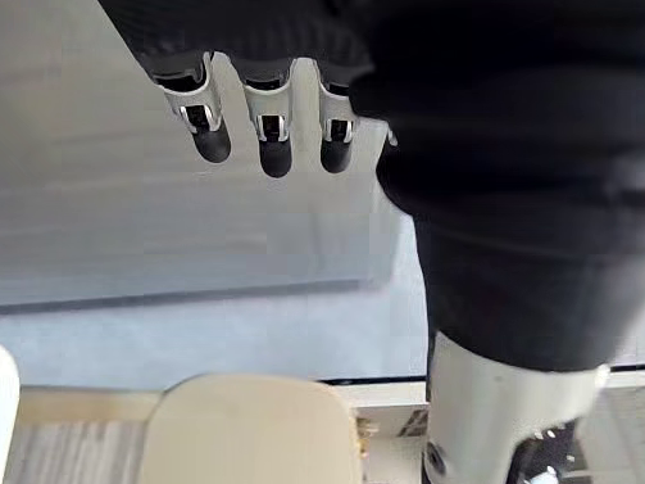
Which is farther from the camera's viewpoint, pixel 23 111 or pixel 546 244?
pixel 23 111

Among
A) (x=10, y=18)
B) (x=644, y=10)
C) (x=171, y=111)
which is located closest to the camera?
(x=644, y=10)

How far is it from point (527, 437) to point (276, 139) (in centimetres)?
14.8

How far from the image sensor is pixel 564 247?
0.06m

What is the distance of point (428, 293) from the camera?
9.2cm

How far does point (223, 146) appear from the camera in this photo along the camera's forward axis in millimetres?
178

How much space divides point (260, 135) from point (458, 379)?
13.5 centimetres

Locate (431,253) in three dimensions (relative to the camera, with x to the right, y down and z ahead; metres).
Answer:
(0.023, 0.002, 0.083)

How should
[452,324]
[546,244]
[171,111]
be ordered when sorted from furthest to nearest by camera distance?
[171,111] > [452,324] > [546,244]

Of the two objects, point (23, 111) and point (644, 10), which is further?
point (23, 111)

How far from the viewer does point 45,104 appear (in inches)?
9.03

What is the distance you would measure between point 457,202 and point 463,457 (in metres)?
0.08

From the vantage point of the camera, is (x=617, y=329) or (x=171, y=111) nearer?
(x=617, y=329)

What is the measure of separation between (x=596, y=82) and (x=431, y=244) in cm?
4.0

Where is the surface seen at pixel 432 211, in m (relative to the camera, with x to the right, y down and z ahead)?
(0.020, -0.006, 0.071)

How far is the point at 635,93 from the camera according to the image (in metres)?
0.05

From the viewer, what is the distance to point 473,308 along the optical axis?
0.08 meters

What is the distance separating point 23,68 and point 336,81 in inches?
7.67

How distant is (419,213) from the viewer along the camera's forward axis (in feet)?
0.24

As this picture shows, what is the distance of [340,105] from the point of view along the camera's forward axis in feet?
0.46

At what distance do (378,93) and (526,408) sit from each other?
75 millimetres

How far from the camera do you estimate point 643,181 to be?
5.6 cm

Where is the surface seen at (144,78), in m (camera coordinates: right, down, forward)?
(-0.102, -0.093, 0.222)
